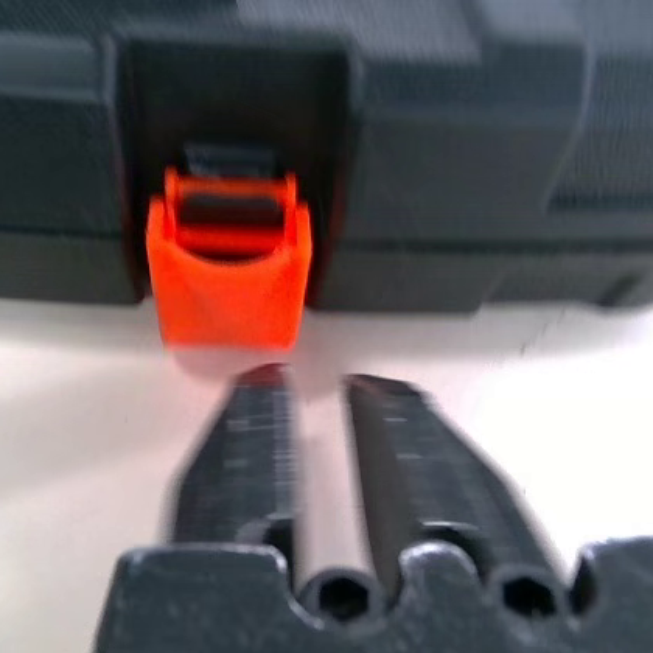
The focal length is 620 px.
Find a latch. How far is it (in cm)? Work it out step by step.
Location: (230, 272)
Opposite edges: (146, 257), (309, 264)
Apparent span = √((309 - 146)² + (264 - 257)²) = 163 px
True span ≈ 2.7 cm
Depth = focal length · true span / apparent span = 620 · 2.7 / 163 = 10.3 cm
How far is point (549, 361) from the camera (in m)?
0.13
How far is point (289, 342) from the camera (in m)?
0.12
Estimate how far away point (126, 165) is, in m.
0.10
